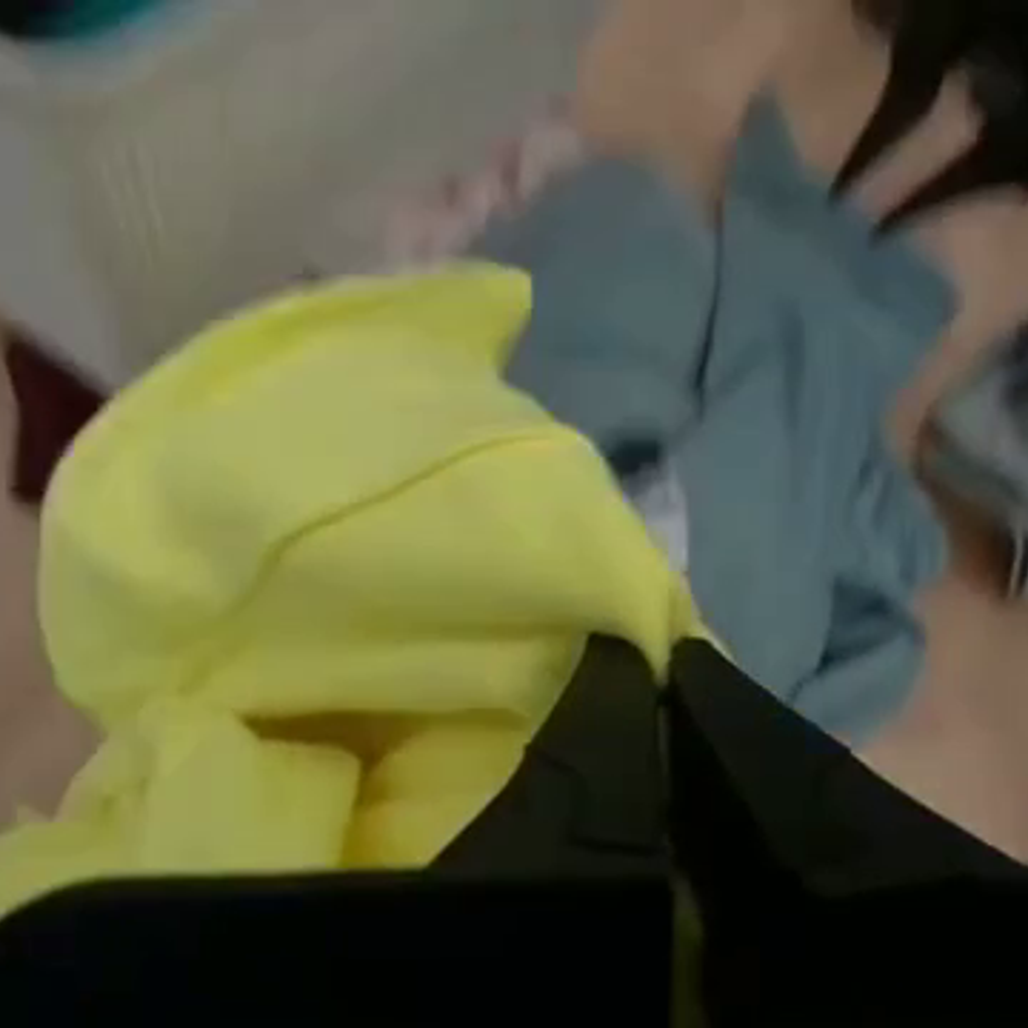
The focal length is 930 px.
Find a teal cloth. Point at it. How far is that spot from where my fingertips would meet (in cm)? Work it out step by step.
Where the fingertips would meet: at (669, 684), depth ≈ 11.0 cm
Teal cloth: at (726, 344), depth ≈ 43.4 cm
Forward = object depth − fingertip depth = 43.4 − 11.0 = 32.4 cm
Right of the fingertips ≈ 5.7 cm
Down from the fingertips ≈ -10.3 cm
Distance = √(forward² + right² + down²) = √(32.4² + 5.7² + (-10.3)²) = 34.5 cm
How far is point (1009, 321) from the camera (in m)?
0.591
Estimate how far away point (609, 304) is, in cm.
40.9
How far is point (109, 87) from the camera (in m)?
0.218
